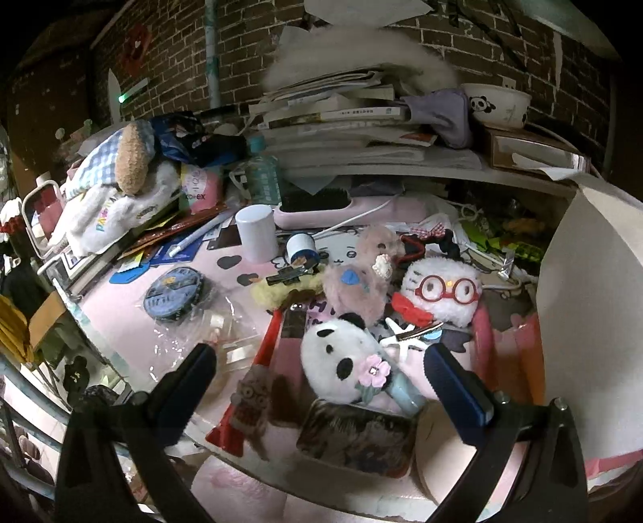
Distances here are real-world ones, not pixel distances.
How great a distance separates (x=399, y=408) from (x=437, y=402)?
1.11 inches

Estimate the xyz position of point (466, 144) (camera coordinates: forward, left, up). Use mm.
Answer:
(280, -213, 188)

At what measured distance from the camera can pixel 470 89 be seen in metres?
0.22

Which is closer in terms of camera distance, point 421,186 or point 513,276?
point 513,276

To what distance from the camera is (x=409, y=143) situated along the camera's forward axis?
267 millimetres

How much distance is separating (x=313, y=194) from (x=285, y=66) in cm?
31.5

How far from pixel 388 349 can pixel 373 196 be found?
204 mm

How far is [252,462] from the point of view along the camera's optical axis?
0.369ft

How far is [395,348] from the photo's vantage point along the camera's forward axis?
0.568 feet

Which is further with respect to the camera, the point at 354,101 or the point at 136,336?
the point at 354,101

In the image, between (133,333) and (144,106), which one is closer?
(133,333)

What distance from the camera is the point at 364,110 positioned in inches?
11.30

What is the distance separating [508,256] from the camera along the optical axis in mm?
225

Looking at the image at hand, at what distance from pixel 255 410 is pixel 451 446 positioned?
126mm

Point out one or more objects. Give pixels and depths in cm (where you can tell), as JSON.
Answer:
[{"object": "picture card", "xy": [357, 434], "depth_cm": 12.1}, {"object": "round blue tin", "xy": [174, 293], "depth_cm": 20.2}, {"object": "panda plush", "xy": [342, 357], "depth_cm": 13.8}, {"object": "crumpled clear wrapper", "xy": [182, 335]}, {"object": "white cup", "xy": [257, 231], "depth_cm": 23.8}, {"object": "red packet", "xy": [265, 353], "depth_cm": 16.0}]

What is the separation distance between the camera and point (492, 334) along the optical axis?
0.15 metres

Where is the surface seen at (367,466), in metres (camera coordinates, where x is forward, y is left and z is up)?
(0.104, -0.026, -0.108)

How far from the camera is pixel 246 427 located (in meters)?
0.12
